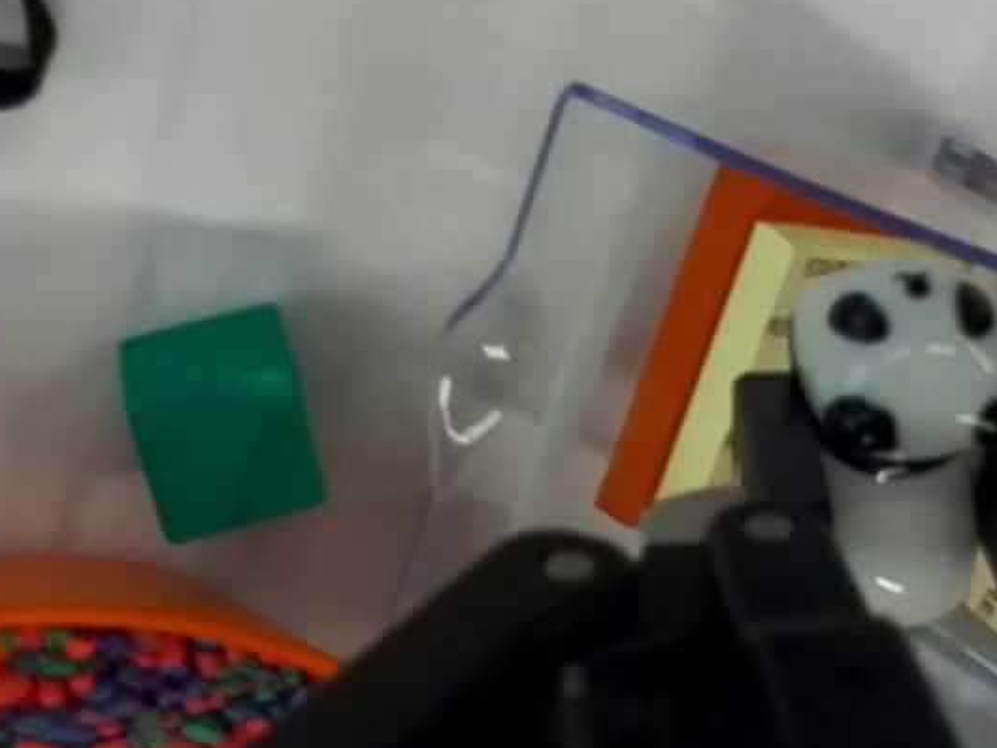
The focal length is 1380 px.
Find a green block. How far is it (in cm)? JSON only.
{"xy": [208, 372], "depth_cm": 24.0}
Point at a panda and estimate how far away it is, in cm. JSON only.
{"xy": [903, 334], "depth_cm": 15.9}
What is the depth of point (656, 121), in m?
0.274
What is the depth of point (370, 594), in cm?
29.7
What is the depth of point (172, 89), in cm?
24.3
